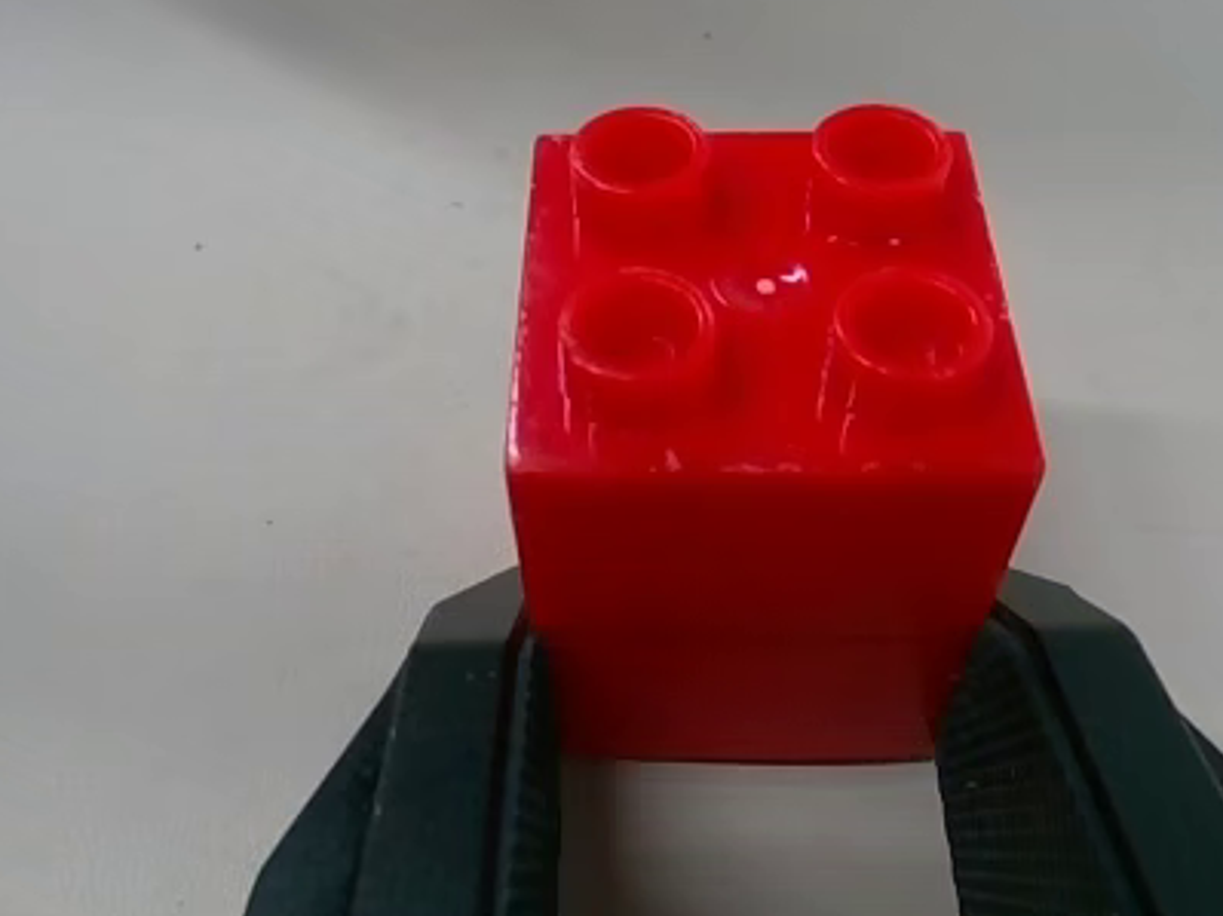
### The red cube at 773,448 — how wide is it in reality? (in inches)
It's about 1.2 inches across.

### What is the longest measurement of the red cube at 773,448? (in inches)
1.8 inches.

